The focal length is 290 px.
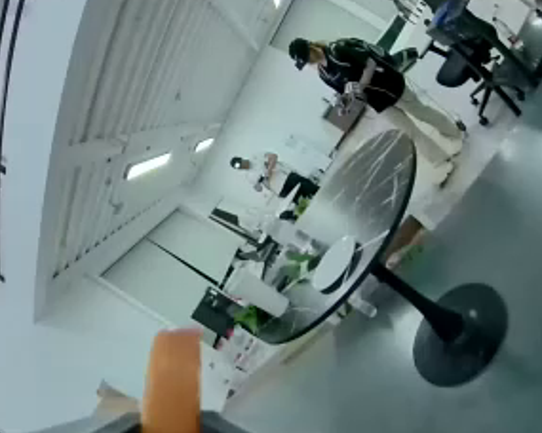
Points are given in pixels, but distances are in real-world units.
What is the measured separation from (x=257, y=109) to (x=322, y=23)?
2.186 meters

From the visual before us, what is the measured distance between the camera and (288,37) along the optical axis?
5.839 m

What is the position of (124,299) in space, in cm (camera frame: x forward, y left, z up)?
(341.9, 194.8, -110.6)

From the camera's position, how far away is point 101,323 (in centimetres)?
290.5

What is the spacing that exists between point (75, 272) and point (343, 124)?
5.803 metres

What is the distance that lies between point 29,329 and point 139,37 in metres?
3.361

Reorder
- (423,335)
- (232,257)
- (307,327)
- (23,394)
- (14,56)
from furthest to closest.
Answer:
(232,257), (23,394), (14,56), (423,335), (307,327)

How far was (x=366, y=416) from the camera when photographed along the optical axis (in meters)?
1.136

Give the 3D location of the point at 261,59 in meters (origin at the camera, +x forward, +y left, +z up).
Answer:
(6.015, 0.044, 3.287)

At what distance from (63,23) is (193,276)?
4368 mm

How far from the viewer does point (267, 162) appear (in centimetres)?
444.3

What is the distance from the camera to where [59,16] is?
134.4 cm

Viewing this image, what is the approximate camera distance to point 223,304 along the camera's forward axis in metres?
3.897

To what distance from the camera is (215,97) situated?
538.4 centimetres

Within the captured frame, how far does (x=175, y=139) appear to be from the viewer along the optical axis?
4.674 m

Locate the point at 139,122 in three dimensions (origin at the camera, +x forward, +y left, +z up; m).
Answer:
(3.295, 1.535, 1.230)

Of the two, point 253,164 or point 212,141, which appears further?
point 212,141

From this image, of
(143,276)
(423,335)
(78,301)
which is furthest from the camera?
(143,276)

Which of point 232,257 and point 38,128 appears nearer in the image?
point 38,128

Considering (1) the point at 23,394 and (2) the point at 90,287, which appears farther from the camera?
(2) the point at 90,287

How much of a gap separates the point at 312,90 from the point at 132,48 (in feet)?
14.509

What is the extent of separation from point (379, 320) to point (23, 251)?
294.1cm

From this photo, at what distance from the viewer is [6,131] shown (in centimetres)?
166.0
